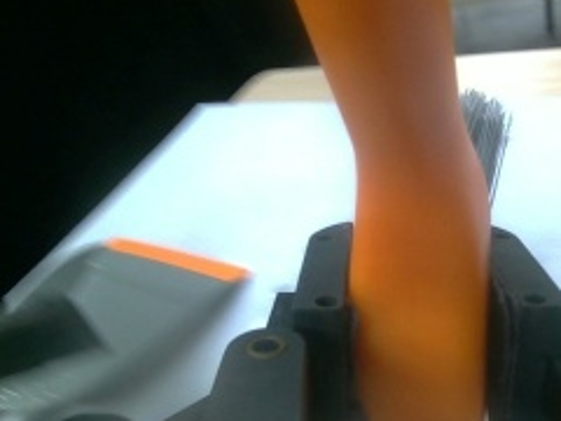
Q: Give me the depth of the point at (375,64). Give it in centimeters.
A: About 7.1 centimetres.
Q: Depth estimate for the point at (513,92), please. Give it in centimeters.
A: About 39.8 centimetres.
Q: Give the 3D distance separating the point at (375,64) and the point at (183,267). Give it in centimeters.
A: About 34.5 centimetres.
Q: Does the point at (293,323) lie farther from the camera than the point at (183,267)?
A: No.
